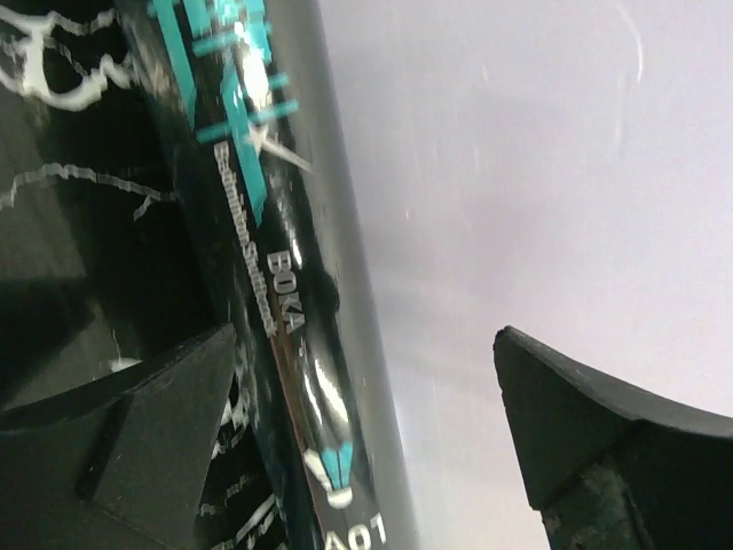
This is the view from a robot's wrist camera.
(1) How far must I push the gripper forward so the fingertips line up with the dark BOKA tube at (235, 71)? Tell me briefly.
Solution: Roughly 4.2 cm ahead of the tips.
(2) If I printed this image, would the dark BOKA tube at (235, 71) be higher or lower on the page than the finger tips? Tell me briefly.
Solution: The dark BOKA tube at (235, 71) is higher in the image.
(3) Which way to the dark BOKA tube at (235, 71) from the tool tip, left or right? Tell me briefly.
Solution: Left, judging by the image.
